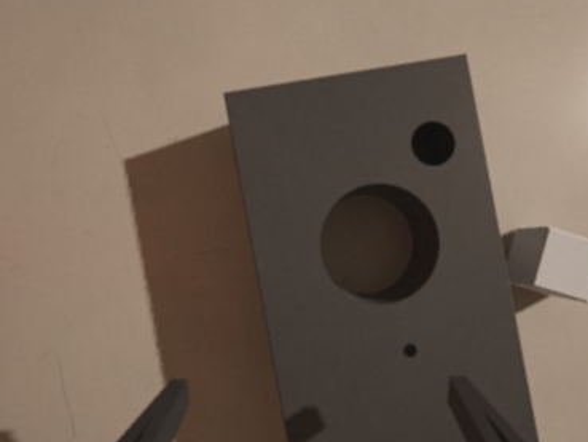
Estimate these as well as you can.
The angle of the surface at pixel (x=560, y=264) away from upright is 90 degrees.
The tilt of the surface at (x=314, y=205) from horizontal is 0 degrees.
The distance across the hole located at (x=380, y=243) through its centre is 4.0 centimeters.
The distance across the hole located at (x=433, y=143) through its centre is 1.5 centimeters.
